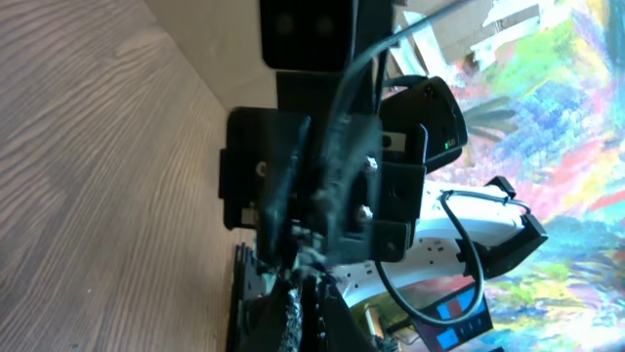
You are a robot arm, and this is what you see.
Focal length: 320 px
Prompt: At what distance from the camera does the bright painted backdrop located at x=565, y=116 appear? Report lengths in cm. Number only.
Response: 105.7

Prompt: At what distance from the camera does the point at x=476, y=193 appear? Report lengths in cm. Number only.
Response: 37.3

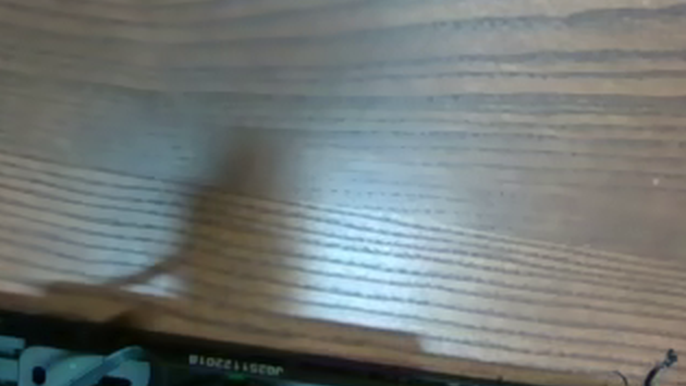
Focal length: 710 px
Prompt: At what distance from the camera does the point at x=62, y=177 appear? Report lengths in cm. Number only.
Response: 31.4

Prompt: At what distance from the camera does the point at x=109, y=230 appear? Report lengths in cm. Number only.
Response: 32.6

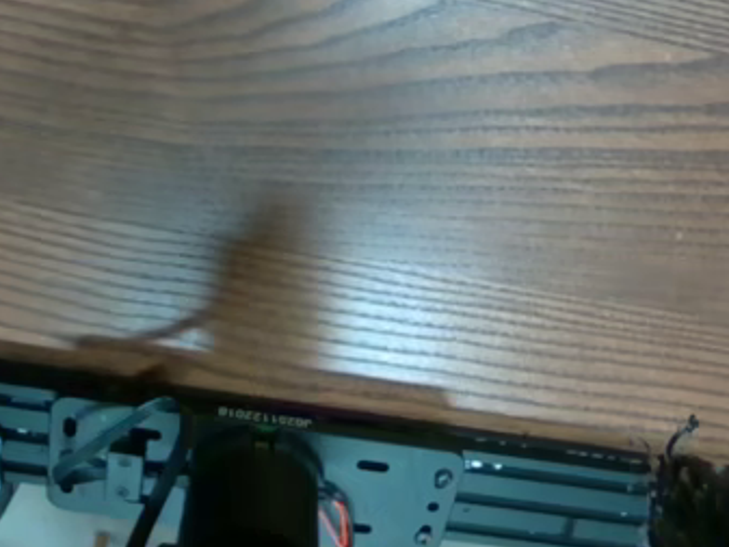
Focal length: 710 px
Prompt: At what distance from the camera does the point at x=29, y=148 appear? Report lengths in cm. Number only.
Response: 29.7

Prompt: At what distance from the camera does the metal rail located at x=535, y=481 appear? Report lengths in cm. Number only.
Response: 37.3

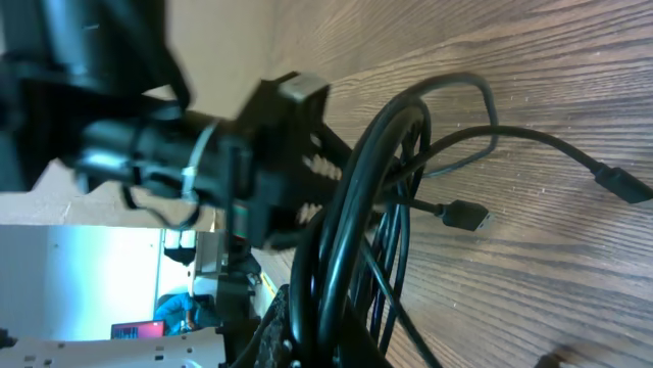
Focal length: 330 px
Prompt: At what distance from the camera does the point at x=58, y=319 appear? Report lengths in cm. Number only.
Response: 342.2

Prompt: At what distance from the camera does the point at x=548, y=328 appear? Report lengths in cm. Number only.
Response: 22.1

